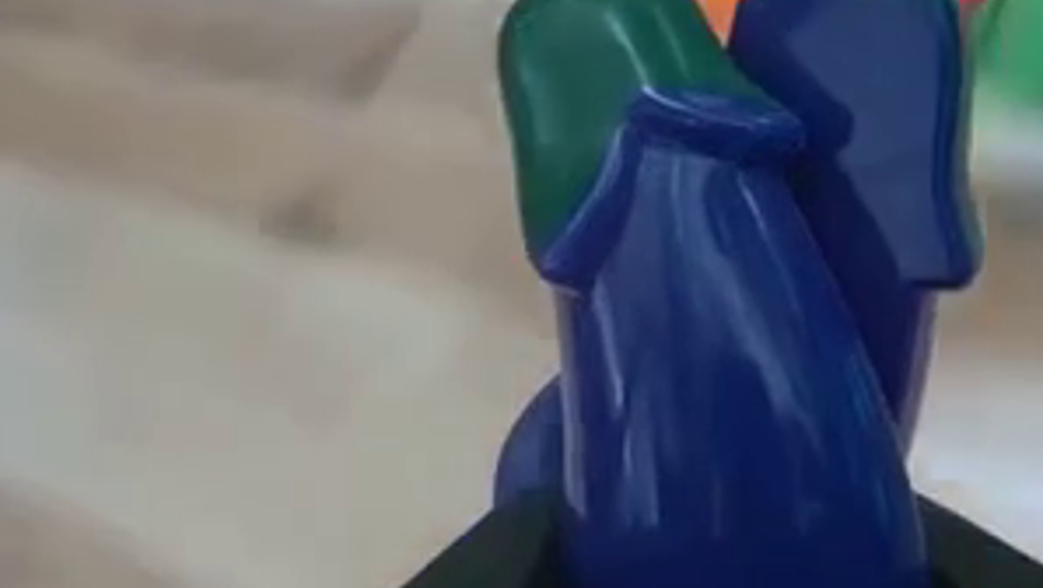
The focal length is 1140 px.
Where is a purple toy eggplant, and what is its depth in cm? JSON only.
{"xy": [747, 575], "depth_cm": 8.3}
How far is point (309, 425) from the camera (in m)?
0.280
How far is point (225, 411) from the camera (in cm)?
29.1
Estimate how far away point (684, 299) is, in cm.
8.3
